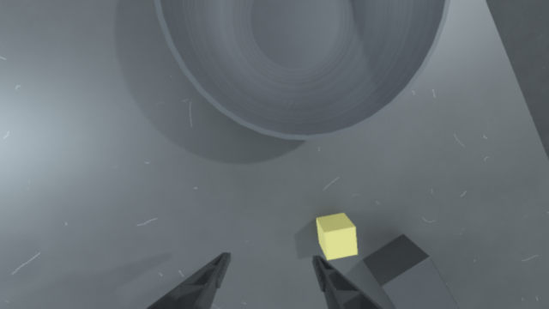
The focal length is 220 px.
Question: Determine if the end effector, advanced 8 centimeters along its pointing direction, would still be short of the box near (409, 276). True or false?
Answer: false

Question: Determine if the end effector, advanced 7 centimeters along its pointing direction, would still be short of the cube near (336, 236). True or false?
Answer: false

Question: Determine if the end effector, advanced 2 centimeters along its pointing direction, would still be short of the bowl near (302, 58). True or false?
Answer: true

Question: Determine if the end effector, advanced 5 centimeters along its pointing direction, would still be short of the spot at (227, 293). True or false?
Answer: true

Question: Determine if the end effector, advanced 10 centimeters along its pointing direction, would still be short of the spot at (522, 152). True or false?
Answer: false

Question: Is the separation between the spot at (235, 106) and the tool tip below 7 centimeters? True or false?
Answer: false

